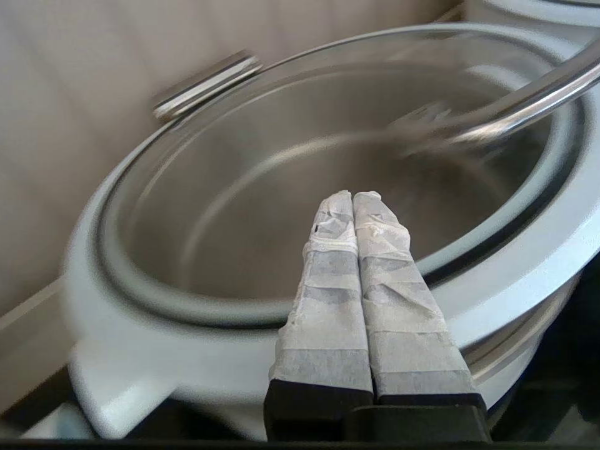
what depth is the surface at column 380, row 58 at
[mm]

Roughly 365 millimeters from the viewpoint.

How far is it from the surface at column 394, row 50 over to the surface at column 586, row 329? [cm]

27.6 centimeters

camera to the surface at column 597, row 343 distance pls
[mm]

281 millimeters from the camera.

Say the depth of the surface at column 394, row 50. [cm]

The surface at column 394, row 50 sits about 36.0 centimeters away.

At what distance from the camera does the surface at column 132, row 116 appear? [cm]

I'd estimate 41.5 centimeters.

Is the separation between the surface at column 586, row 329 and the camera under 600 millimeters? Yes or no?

Yes

